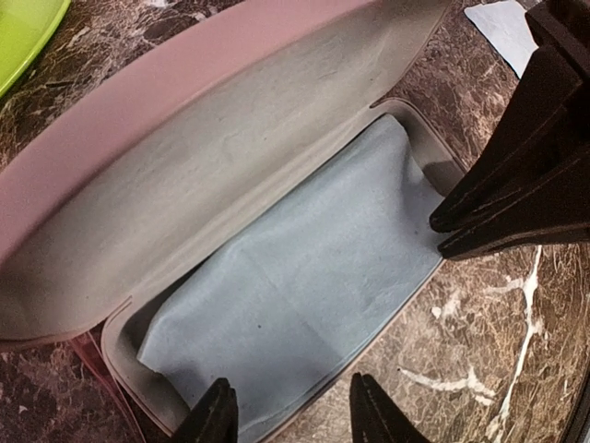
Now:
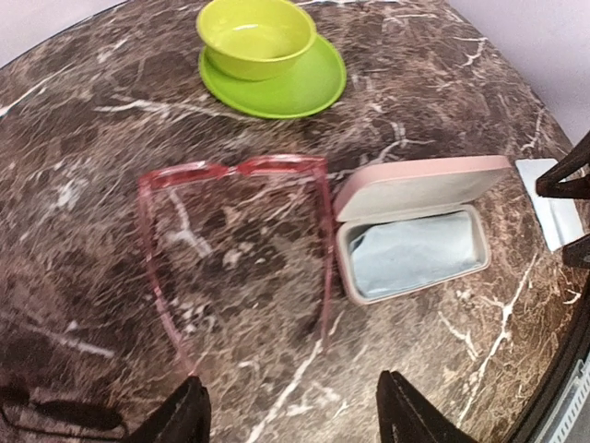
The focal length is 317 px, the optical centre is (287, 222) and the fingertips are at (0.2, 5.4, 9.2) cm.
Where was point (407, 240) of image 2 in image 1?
[274, 266]
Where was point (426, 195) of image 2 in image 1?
[267, 141]
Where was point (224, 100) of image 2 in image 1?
out of view
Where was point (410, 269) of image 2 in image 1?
[311, 323]
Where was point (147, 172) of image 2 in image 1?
out of view
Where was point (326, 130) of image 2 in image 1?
[57, 95]
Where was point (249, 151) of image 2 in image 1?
out of view
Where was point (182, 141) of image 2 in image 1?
out of view
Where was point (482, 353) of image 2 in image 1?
[502, 383]
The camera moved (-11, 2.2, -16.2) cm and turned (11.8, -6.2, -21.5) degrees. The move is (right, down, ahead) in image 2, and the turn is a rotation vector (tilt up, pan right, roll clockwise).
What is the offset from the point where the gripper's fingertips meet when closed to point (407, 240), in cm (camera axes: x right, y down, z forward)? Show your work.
In image 1: (274, 266)
Lens distortion: small
Corrected for the turn = (274, 266) rotated by (-11.8, 6.2, 21.5) degrees = (279, 332)
Parallax in x = 279 - 407 = -128 px
Pixels from centre = 279 - 287 = -8 px
Depth = (focal length * move right - pixels from centre * move ahead) / parallax = (317 * (-11) - (-8) * (-16.2)) / (-128) = (-3487 - 129.6) / (-128) = -3616.6 / (-128) = 28.3 cm
Right of the camera ≈ 11.4 cm
Down from the camera ≈ 1.7 cm
Offset = (right, down, depth) - fingertips = (11.4, 1.7, 28.3) - (0.2, 5.4, 9.2) = (11.2, -3.7, 19.1) cm
If I closed now, would that point be between the fingertips? no
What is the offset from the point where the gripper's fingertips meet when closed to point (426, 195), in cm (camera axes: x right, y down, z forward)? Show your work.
In image 1: (267, 141)
Lens distortion: too large to triangulate
Depth by eye ≈ 24.4 cm
Right of the camera ≈ 11.5 cm
Down from the camera ≈ -2.2 cm
Offset = (right, down, depth) - fingertips = (11.5, -2.2, 24.4) - (0.2, 5.4, 9.2) = (11.3, -7.6, 15.2) cm
If I closed now, would that point be between the fingertips? no
